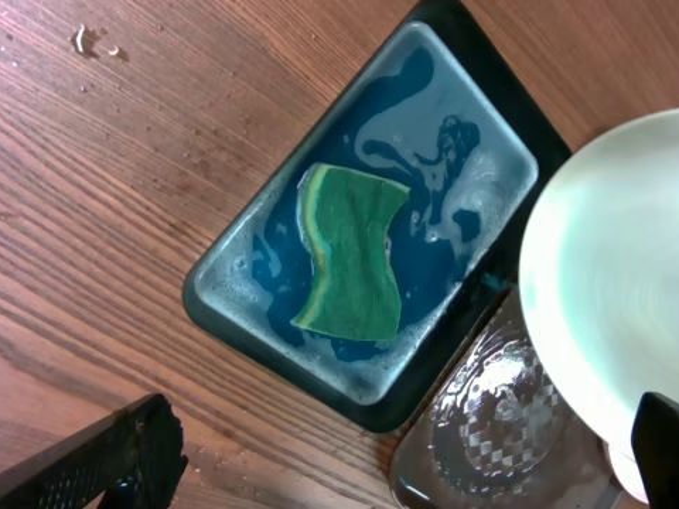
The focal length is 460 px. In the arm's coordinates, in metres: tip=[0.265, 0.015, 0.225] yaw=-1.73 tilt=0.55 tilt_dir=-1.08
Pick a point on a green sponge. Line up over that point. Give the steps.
Green sponge: pixel (352, 200)
Going straight down, the gripper lands at: (249, 261)
Error right in the image ~ 0.071 m
Error up in the image ~ 0.041 m
Image right, in the arm's axes = (cos(yaw), sin(yaw)) = (cos(-1.73), sin(-1.73)) = (-0.159, -0.987)
Image up, in the arm's axes = (-sin(yaw), cos(yaw)) = (0.987, -0.159)
Move = error right * image right + error up * image up = 0.071 * (-0.159, -0.987) + 0.041 * (0.987, -0.159) = (0.029, -0.077) m
New position = tip + move = (0.265, 0.015) + (0.029, -0.077) = (0.294, -0.062) m
Length of the move = sqrt(0.029**2 + (-0.077)**2) = 0.082 m
Lined up before moving (within 0.02 m)? 0.082 >= 0.02, so no
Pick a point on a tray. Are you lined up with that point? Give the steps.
Tray: pixel (434, 125)
Going straight down, the gripper lands at: (249, 261)
Error right in the image ~ 0.140 m
Error up in the image ~ 0.098 m
Image right, in the arm's axes = (cos(yaw), sin(yaw)) = (cos(-1.73), sin(-1.73)) = (-0.159, -0.987)
Image up, in the arm's axes = (-sin(yaw), cos(yaw)) = (0.987, -0.159)
Move = error right * image right + error up * image up = 0.140 * (-0.159, -0.987) + 0.098 * (0.987, -0.159) = (0.074, -0.154) m
New position = tip + move = (0.265, 0.015) + (0.074, -0.154) = (0.339, -0.139) m
Length of the move = sqrt(0.074**2 + (-0.154)**2) = 0.171 m
Lined up (within 0.02 m)? 0.171 >= 0.02, so no
